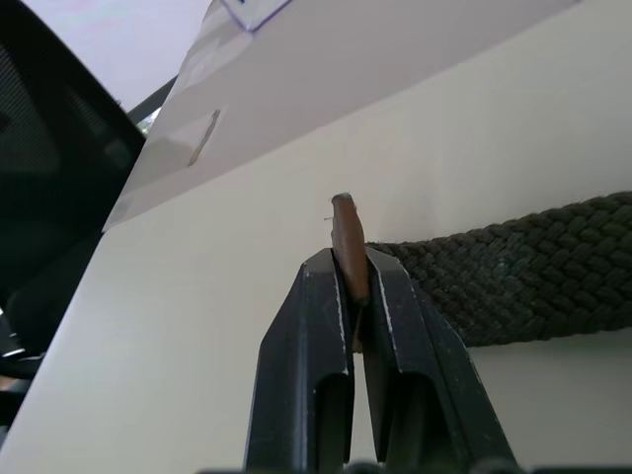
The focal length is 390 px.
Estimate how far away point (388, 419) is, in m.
0.06
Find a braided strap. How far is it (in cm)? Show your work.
Location: (545, 276)
Endpoints: (500, 225), (524, 341)
Size in pixels = √((524 - 500)² + (341 - 225)²) = 118 px
Real size ≈ 3.1 cm
Depth = focal length × real size / size in pixels = 390 × 3.1 / 118 = 10.2 cm
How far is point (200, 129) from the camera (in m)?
0.30
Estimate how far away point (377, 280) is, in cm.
7.3
